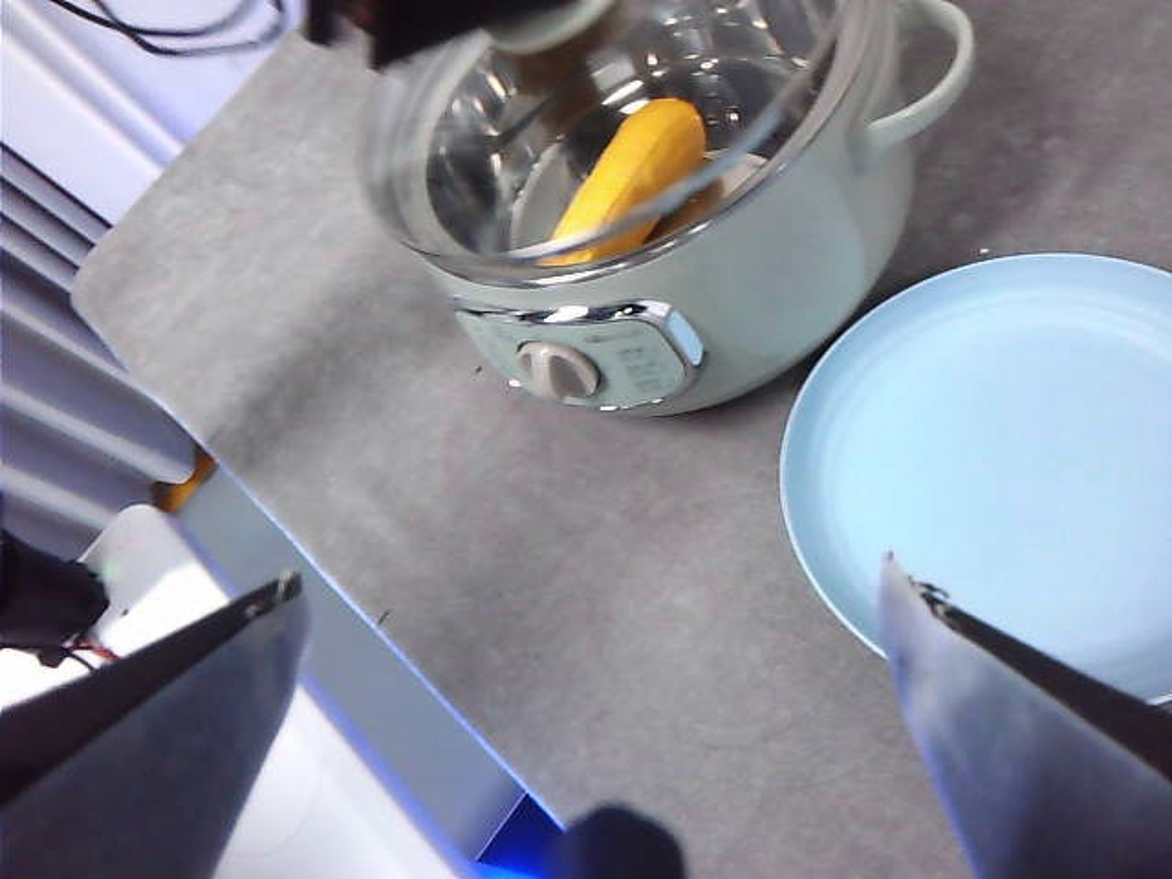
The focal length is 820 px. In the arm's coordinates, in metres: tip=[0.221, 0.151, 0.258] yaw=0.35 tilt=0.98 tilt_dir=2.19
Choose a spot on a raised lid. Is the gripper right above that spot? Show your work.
Raised lid: at (458, 163)
Going straight down, the gripper lands at: (814, 813)
Offset right in the image ≈ -0.129 m
Offset up in the image ≈ 0.298 m
Image right, in the arm's axes = (cos(yaw), sin(yaw)) = (cos(0.35), sin(0.35)) = (0.939, 0.343)
Image up, in the arm's axes = (-sin(yaw), cos(yaw)) = (-0.343, 0.939)
Move = offset right * image right + offset up * image up = -0.129 * (0.939, 0.343) + 0.298 * (-0.343, 0.939) = (-0.223, 0.236) m
New position = tip + move = (0.221, 0.151) + (-0.223, 0.236) = (-0.002, 0.387) m
Length of the move = sqrt((-0.223)^2 + 0.236^2) = 0.325 m
Lined up (within 0.02 m)? 0.325 >= 0.02, so no
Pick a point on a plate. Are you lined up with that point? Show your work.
Plate: at (1000, 458)
Going straight down, the gripper lands at: (814, 813)
Offset right in the image ≈ 0.098 m
Offset up in the image ≈ 0.135 m
Image right, in the arm's axes = (cos(yaw), sin(yaw)) = (cos(0.35), sin(0.35)) = (0.939, 0.343)
Image up, in the arm's axes = (-sin(yaw), cos(yaw)) = (-0.343, 0.939)
Move = offset right * image right + offset up * image up = 0.098 * (0.939, 0.343) + 0.135 * (-0.343, 0.939) = (0.046, 0.160) m
New position = tip + move = (0.221, 0.151) + (0.046, 0.160) = (0.267, 0.311) m
Length of the move = sqrt(0.046^2 + 0.160^2) = 0.166 m
Lined up (within 0.02 m)? 0.166 >= 0.02, so no
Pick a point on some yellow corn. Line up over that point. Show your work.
Yellow corn: at (625, 176)
Going straight down, the gripper lands at: (814, 813)
Offset right in the image ≈ -0.044 m
Offset up in the image ≈ 0.277 m
Image right, in the arm's axes = (cos(yaw), sin(yaw)) = (cos(0.35), sin(0.35)) = (0.939, 0.343)
Image up, in the arm's axes = (-sin(yaw), cos(yaw)) = (-0.343, 0.939)
Move = offset right * image right + offset up * image up = -0.044 * (0.939, 0.343) + 0.277 * (-0.343, 0.939) = (-0.136, 0.245) m
New position = tip + move = (0.221, 0.151) + (-0.136, 0.245) = (0.085, 0.396) m
Length of the move = sqrt((-0.136)^2 + 0.245^2) = 0.280 m
Lined up before the move (within 0.02 m)? 0.280 >= 0.02, so no
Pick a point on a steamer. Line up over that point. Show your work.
Steamer: at (771, 277)
Going straight down, the gripper lands at: (814, 813)
Offset right in the image ≈ 0.021 m, ignoring height (the point only appears left of the landing spot because of the viewpoint)
Offset up in the image ≈ 0.190 m
Image right, in the arm's axes = (cos(yaw), sin(yaw)) = (cos(0.35), sin(0.35)) = (0.939, 0.343)
Image up, in the arm's axes = (-sin(yaw), cos(yaw)) = (-0.343, 0.939)
Move = offset right * image right + offset up * image up = 0.021 * (0.939, 0.343) + 0.190 * (-0.343, 0.939) = (-0.045, 0.186) m
New position = tip + move = (0.221, 0.151) + (-0.045, 0.186) = (0.176, 0.337) m
Length of the move = sqrt((-0.045)^2 + 0.186^2) = 0.191 m
Lined up before the move (within 0.02 m)? 0.191 >= 0.02, so no
